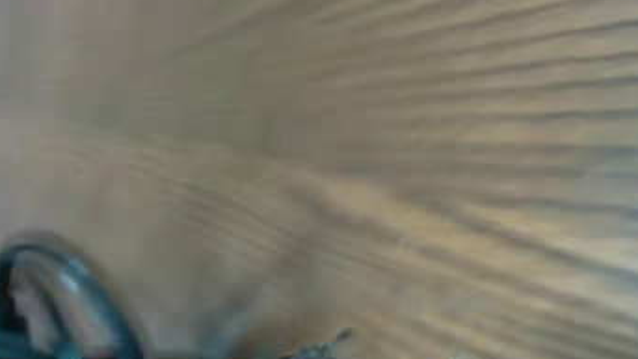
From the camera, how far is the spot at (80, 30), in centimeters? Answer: 44.5
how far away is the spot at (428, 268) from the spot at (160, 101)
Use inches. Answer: 7.9
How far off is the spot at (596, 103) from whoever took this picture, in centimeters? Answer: 13.9
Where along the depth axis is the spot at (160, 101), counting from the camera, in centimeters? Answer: 32.7
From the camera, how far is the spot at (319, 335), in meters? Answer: 0.208
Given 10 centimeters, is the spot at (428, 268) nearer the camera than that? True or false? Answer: False.
